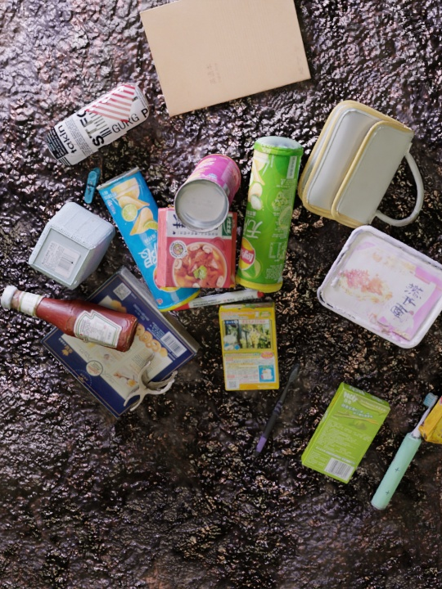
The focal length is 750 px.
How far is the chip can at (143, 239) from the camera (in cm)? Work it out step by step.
Edge pixels: (116, 176), (181, 306)
Physical size across the view: about 21.7 cm
Size in the image = sqrt((181 - 116)^2 + (306 - 176)^2) = 145 px
Depth = focal length * physical size / size in the image = 750 * 21.7 / 145 = 112.2 cm
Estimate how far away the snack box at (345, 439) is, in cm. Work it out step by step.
Edge pixels: (367, 392), (324, 473)
Physical size across the view: about 15.0 cm
Size in the image = sqrt((367 - 324)^2 + (473 - 392)^2) = 92 px
Depth = focal length * physical size / size in the image = 750 * 15.0 / 92 = 122.3 cm
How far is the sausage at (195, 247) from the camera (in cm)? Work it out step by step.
Edge pixels: (174, 212), (174, 285)
Physical size across the view: about 11.2 cm
Size in the image = 285 - 212 = 73 px
Depth = focal length * physical size / size in the image = 750 * 11.2 / 73 = 115.1 cm
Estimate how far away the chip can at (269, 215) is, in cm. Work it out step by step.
Edge pixels: (280, 136), (256, 289)
Physical size across the view: about 22.7 cm
Size in the image = sqrt((280 - 256)^2 + (289 - 136)^2) = 155 px
Depth = focal length * physical size / size in the image = 750 * 22.7 / 155 = 109.8 cm
